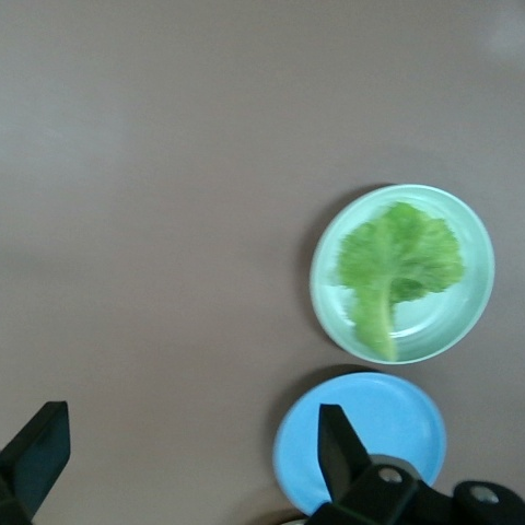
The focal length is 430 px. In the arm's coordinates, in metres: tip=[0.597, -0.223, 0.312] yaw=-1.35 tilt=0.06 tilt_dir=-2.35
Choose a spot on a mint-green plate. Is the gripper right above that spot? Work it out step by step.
Mint-green plate: pixel (431, 323)
Going straight down, the gripper lands at: (201, 283)
Offset right in the picture ≈ 0.262 m
Offset up in the picture ≈ -0.052 m
Picture right, in the arm's axes = (cos(yaw), sin(yaw)) = (cos(-1.35), sin(-1.35)) = (0.219, -0.976)
Picture up, in the arm's axes = (-sin(yaw), cos(yaw)) = (0.976, 0.219)
Move = offset right × picture right + offset up × picture up = 0.262 × (0.219, -0.976) + (-0.052) × (0.976, 0.219) = (0.007, -0.267) m
New position = tip + move = (0.597, -0.223) + (0.007, -0.267) = (0.604, -0.490) m
Length of the move = √(0.007² + (-0.267)²) = 0.267 m
Lined up (within 0.02 m)? 0.267 ≥ 0.02, so no
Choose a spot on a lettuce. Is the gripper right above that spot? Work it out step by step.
Lettuce: pixel (399, 257)
Going straight down, the gripper lands at: (201, 283)
Offset right in the picture ≈ 0.214 m
Offset up in the picture ≈ 0.027 m
Picture right, in the arm's axes = (cos(yaw), sin(yaw)) = (cos(-1.35), sin(-1.35)) = (0.219, -0.976)
Picture up, in the arm's axes = (-sin(yaw), cos(yaw)) = (0.976, 0.219)
Move = offset right × picture right + offset up × picture up = 0.214 × (0.219, -0.976) + 0.027 × (0.976, 0.219) = (0.073, -0.203) m
New position = tip + move = (0.597, -0.223) + (0.073, -0.203) = (0.670, -0.426) m
Length of the move = √(0.073² + (-0.203)²) = 0.216 m
Lined up (within 0.02 m)? 0.216 ≥ 0.02, so no
